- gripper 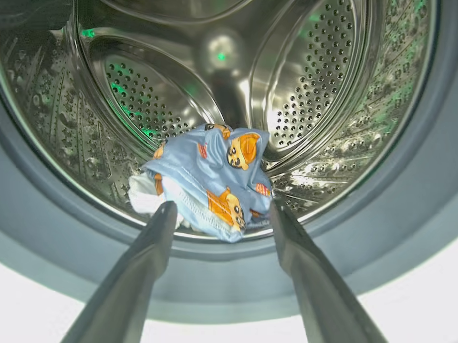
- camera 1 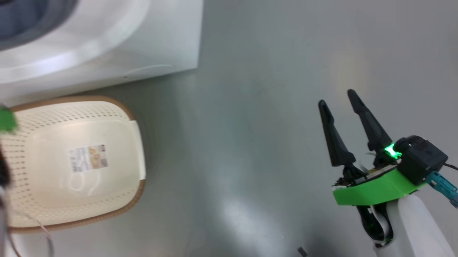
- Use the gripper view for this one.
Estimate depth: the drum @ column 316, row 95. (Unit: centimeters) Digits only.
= 43.4
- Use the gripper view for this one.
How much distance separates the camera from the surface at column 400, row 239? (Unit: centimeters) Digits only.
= 13.8
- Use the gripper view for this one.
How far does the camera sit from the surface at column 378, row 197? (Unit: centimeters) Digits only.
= 16.6
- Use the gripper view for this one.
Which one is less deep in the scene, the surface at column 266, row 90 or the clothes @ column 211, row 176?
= clothes @ column 211, row 176
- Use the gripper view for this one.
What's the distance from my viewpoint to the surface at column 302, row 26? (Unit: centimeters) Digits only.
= 37.2
